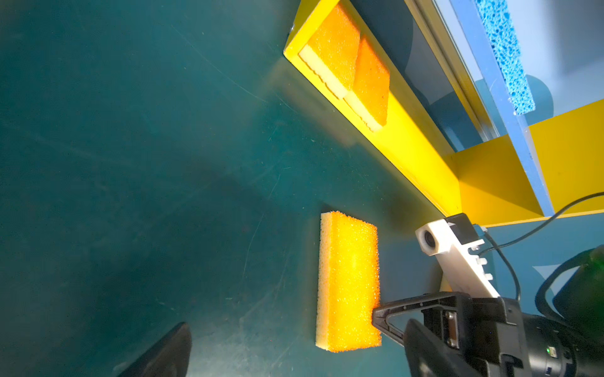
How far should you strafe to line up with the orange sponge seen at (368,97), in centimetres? 9.2 cm to the right
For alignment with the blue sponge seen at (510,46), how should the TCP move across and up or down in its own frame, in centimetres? 19.2 cm to the right, 12.2 cm up
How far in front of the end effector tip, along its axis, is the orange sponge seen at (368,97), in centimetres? 23.0 cm
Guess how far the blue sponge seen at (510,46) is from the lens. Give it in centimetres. 18.9 cm
